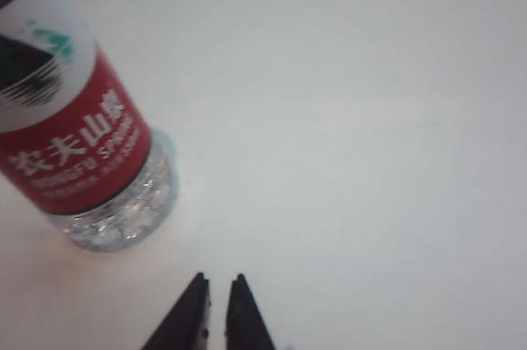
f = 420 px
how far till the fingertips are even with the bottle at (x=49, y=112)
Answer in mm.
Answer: 66 millimeters
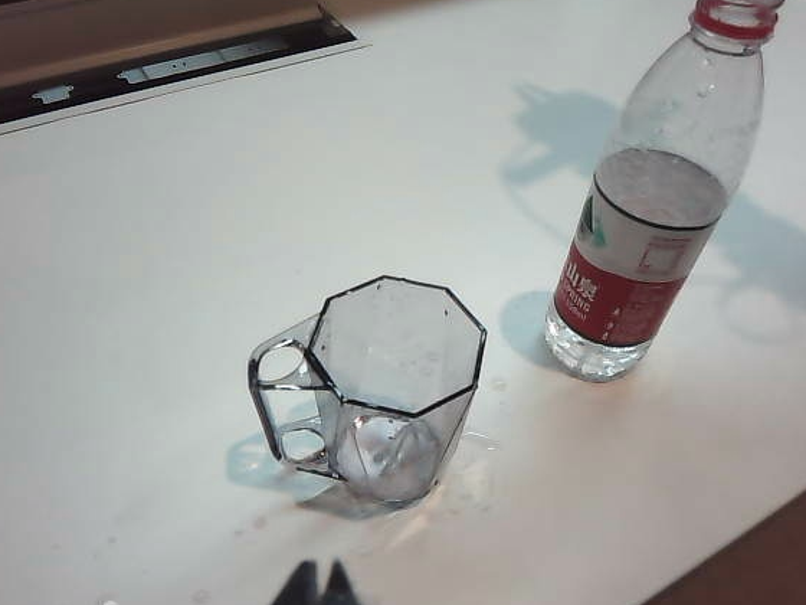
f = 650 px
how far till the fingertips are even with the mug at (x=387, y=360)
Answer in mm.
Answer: 233 millimeters
